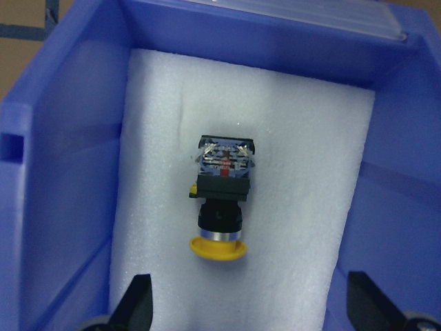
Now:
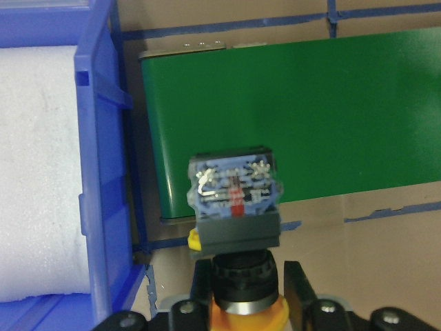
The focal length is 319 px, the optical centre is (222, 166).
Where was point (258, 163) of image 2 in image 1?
moved
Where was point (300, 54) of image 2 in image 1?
out of view
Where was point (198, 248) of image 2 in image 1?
moved
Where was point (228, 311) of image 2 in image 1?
moved
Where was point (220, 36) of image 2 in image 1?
out of view
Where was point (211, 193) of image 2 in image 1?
moved
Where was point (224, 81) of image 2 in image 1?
out of view
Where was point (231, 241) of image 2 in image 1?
moved
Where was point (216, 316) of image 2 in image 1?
moved
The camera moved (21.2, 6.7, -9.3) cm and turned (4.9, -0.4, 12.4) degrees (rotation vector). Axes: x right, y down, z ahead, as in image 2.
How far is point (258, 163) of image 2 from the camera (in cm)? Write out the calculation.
In image 1: it moved, so can't triangulate
Estimated depth ≈ 12.6 cm
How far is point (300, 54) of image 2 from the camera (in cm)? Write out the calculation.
In image 1: out of view, so can't triangulate
Estimated depth ≈ 29.8 cm
